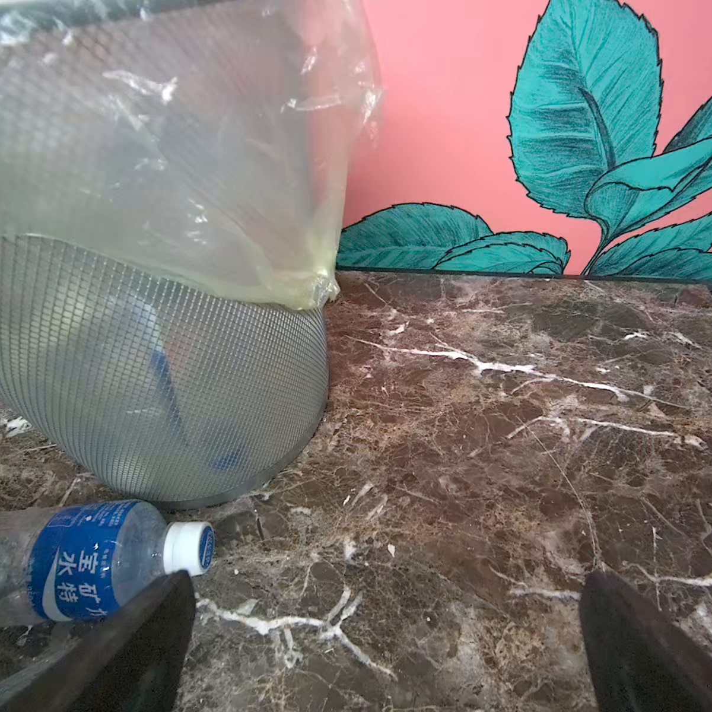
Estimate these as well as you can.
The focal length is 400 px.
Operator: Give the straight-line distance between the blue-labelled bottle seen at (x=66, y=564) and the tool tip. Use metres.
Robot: 0.228 metres
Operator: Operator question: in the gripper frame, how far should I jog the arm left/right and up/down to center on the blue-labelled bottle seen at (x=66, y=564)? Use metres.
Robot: left: 0.178 metres and down: 0.107 metres
